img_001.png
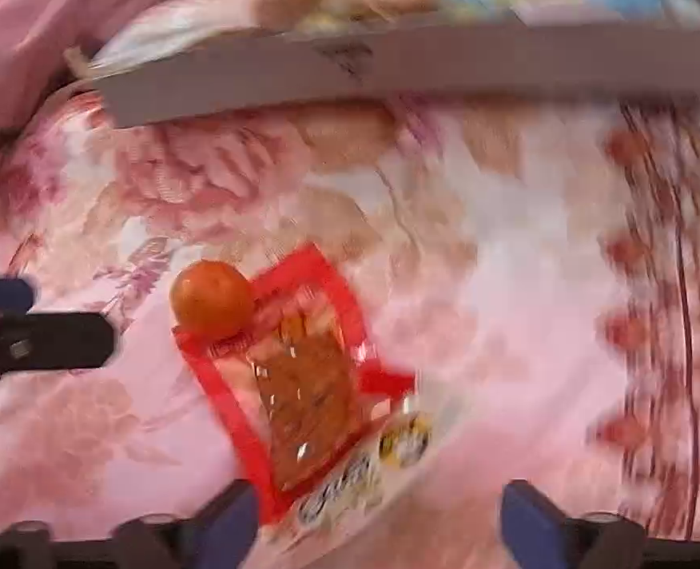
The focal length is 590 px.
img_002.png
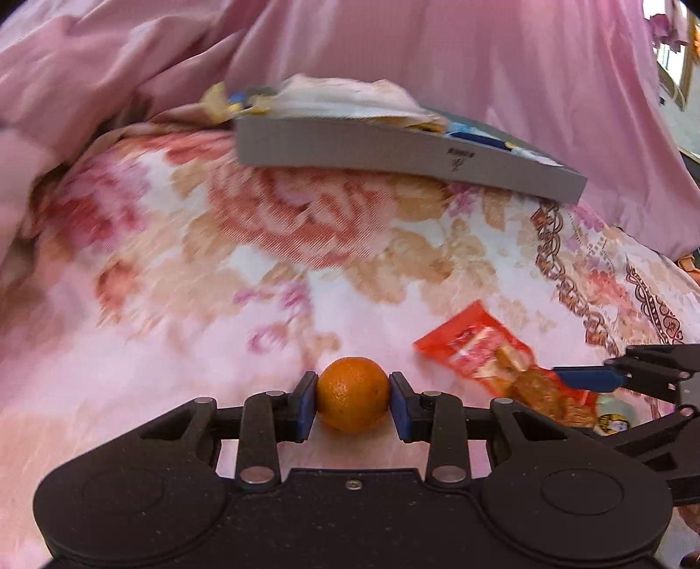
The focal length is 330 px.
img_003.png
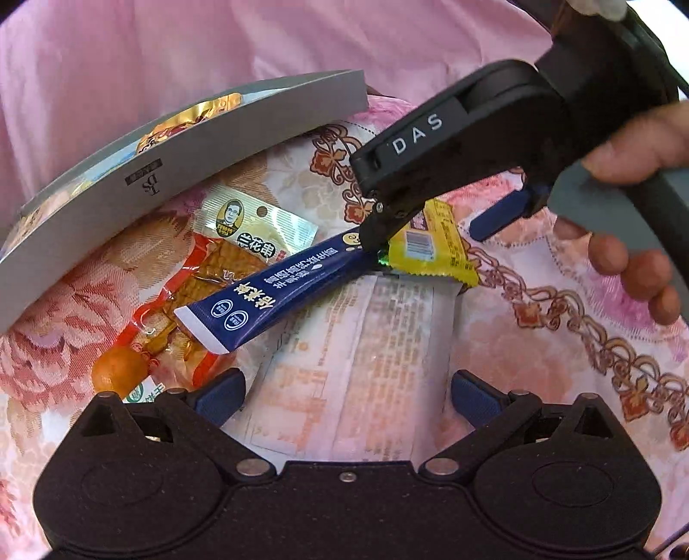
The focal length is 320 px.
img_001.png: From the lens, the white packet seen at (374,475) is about 13.9 cm away.
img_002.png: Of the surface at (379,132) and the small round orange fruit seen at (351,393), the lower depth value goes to the small round orange fruit seen at (351,393).
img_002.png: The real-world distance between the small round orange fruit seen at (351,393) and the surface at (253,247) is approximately 14.2 cm.
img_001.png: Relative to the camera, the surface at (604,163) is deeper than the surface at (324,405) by 9.7 cm.
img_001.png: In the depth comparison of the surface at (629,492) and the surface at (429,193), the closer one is the surface at (629,492).
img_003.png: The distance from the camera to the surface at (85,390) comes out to 15.2 cm.
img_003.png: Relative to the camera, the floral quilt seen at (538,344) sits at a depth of 15.0 cm.
